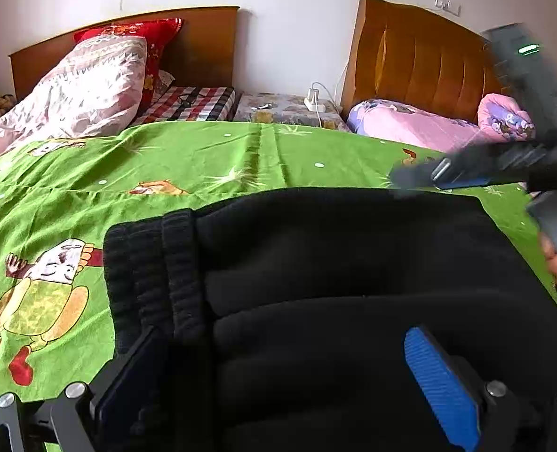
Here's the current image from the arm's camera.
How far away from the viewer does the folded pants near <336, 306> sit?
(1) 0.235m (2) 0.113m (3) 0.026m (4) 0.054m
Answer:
(2) 0.113m
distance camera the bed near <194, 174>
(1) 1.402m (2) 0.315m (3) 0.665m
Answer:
(2) 0.315m
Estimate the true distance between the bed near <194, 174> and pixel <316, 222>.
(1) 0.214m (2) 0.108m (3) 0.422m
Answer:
(1) 0.214m
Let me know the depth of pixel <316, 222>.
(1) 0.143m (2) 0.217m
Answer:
(1) 0.143m
